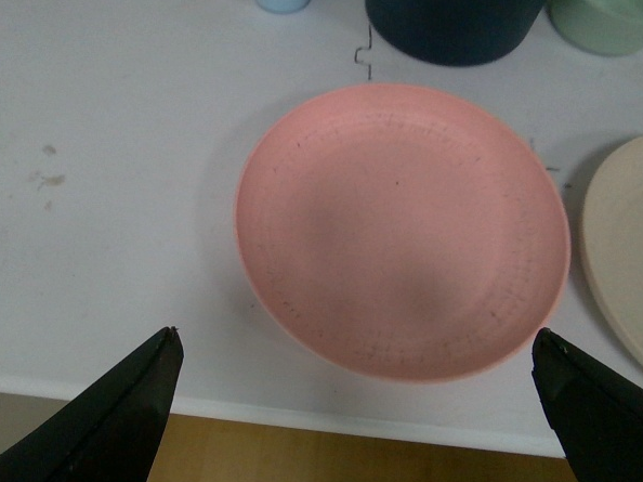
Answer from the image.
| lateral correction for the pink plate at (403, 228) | right: 6.2 centimeters |
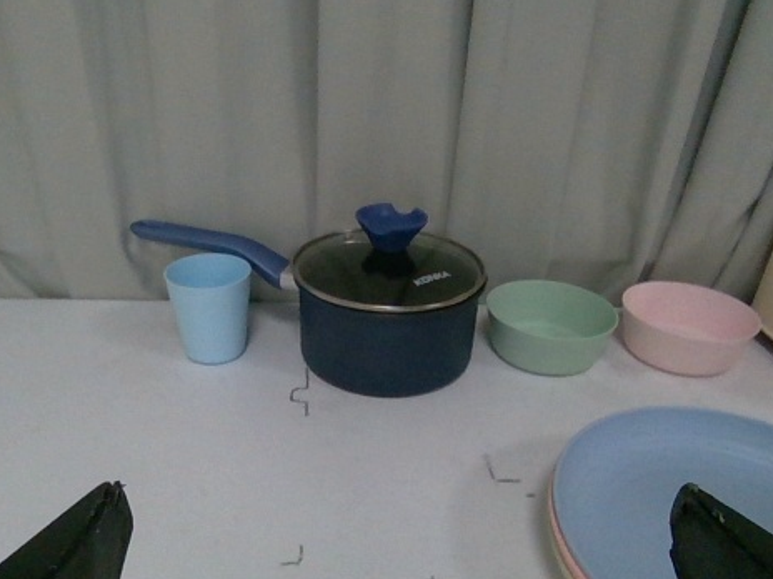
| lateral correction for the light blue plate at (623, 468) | right: 19.9 centimeters |
